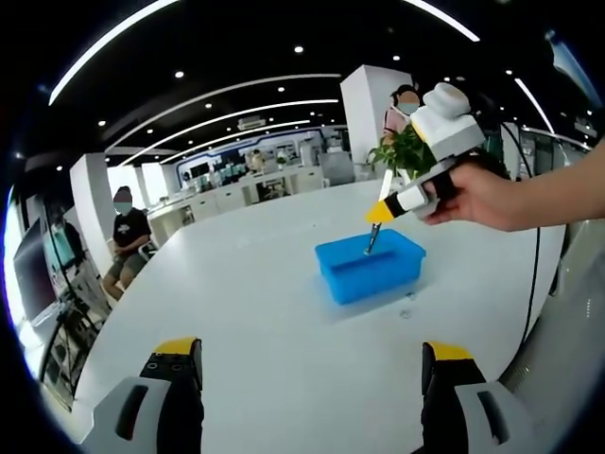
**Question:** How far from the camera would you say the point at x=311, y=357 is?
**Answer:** 22.6 cm

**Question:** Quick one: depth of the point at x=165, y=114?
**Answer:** 242.0 cm

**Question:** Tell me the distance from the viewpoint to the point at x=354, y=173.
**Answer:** 278.8 cm

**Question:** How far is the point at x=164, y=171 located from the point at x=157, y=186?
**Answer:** 50.3 cm

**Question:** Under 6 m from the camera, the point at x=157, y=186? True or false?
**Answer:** true

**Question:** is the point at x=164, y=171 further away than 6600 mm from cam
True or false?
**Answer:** false

